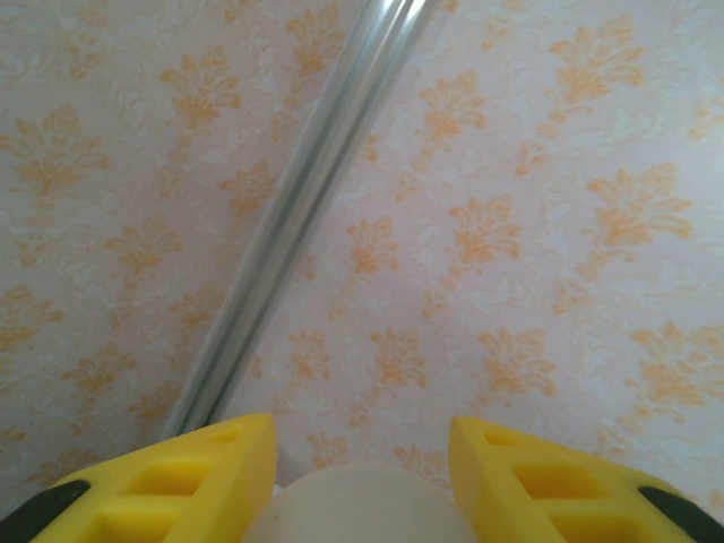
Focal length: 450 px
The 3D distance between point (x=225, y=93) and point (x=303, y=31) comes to 2.8in.
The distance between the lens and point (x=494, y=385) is 12.3in.
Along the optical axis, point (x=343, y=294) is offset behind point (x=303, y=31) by 3.0in.
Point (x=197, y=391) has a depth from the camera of 18.1in.
